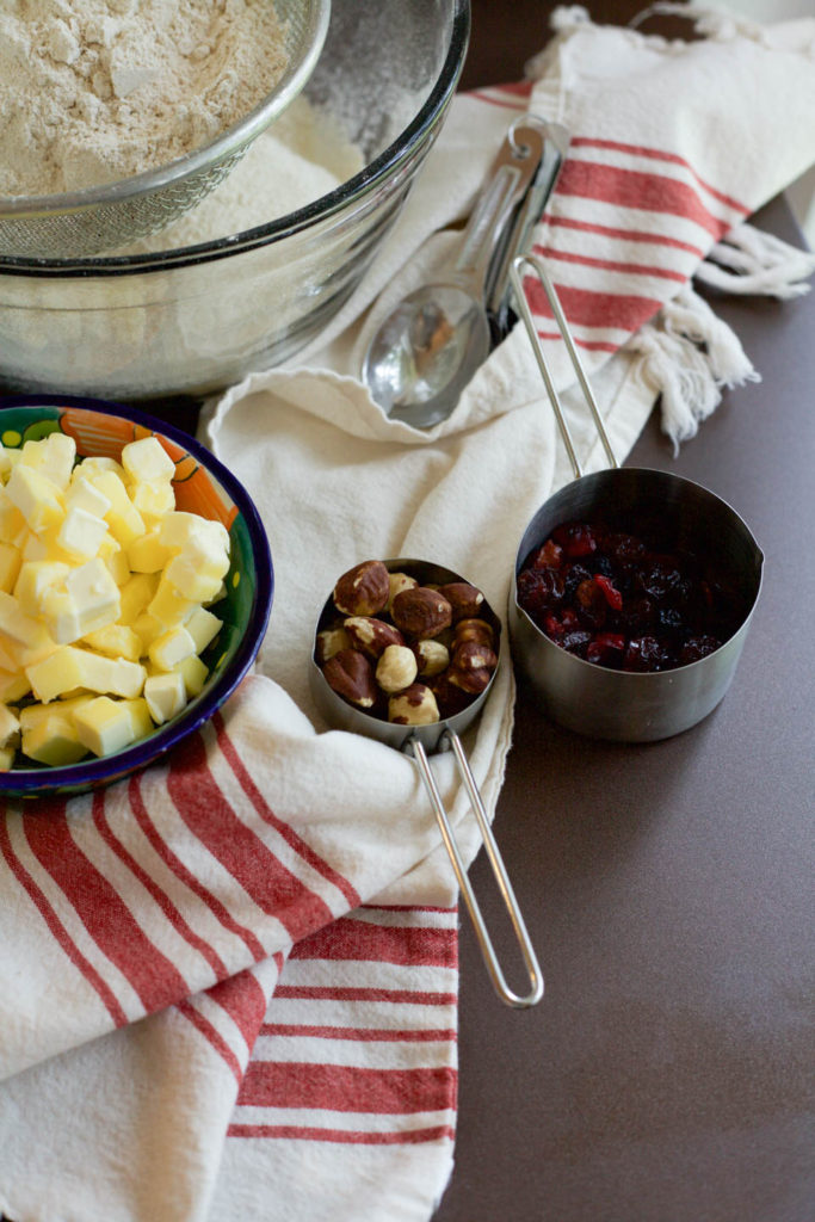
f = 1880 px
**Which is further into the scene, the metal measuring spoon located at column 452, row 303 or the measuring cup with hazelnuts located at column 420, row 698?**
the metal measuring spoon

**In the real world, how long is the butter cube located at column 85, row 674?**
roughly 3.6 centimeters

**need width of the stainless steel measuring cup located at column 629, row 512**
roughly 8.0 centimeters

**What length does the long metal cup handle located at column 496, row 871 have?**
roughly 8.2 centimeters

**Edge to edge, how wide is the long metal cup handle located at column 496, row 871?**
roughly 1.3 centimeters

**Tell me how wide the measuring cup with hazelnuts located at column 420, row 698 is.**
roughly 5.4 centimeters

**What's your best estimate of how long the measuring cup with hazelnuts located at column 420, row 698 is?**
roughly 14.6 centimeters

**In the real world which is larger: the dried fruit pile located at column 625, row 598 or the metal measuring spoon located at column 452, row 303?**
the metal measuring spoon

